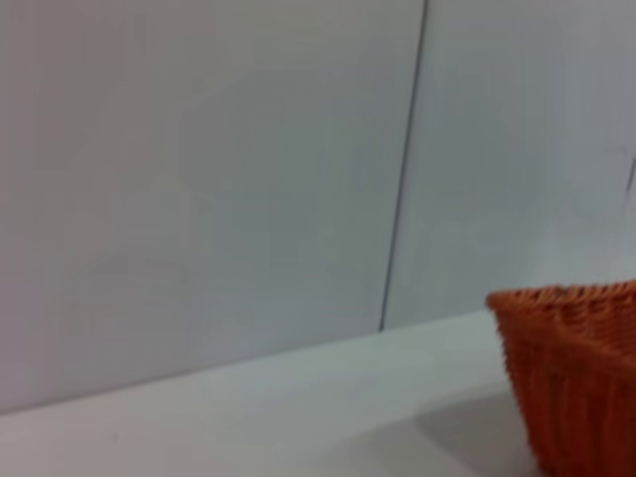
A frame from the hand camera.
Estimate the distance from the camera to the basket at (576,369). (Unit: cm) ~32.6 centimetres.
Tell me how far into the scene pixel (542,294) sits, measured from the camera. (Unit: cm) ~39.8 centimetres.
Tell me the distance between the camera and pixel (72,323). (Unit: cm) ~38.3 centimetres.
